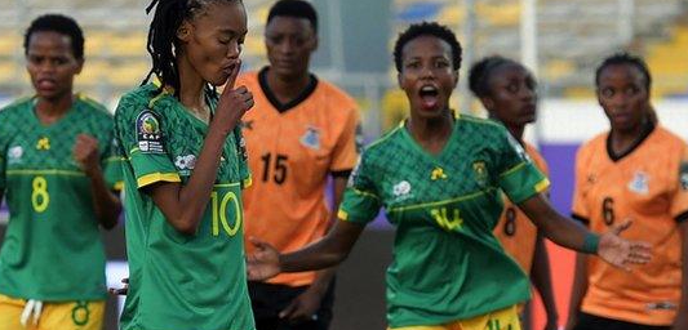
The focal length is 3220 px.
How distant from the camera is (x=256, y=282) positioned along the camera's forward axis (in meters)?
15.6

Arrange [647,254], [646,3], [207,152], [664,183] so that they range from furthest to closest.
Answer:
[646,3]
[664,183]
[647,254]
[207,152]

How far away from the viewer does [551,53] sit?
107 feet

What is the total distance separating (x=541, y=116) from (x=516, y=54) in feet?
12.2

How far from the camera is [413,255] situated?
12.7 metres

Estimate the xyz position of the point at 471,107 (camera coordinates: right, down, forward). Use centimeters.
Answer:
(114, -51, 2860)

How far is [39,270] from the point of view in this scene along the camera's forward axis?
15.0 m

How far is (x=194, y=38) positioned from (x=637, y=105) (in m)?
6.11

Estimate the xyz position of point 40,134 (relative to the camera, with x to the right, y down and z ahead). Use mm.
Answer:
(-1419, -142, 15048)

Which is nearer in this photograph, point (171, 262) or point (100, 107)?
point (171, 262)

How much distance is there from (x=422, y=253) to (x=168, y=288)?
3296 mm

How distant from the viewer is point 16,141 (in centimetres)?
1508

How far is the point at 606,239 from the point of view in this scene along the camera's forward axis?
1168cm

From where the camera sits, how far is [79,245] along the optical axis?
49.6 ft

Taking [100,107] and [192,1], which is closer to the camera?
[192,1]

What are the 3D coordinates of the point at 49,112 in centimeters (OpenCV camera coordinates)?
(-140, -25, 1528)

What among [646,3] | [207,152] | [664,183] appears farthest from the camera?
[646,3]

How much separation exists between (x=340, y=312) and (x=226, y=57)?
11.4 m

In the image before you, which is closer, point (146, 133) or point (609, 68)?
point (146, 133)

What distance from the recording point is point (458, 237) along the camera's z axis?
12549 millimetres

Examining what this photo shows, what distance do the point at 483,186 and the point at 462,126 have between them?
0.30 m

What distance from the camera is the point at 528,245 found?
1565cm

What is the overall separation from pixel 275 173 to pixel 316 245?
99.4 inches
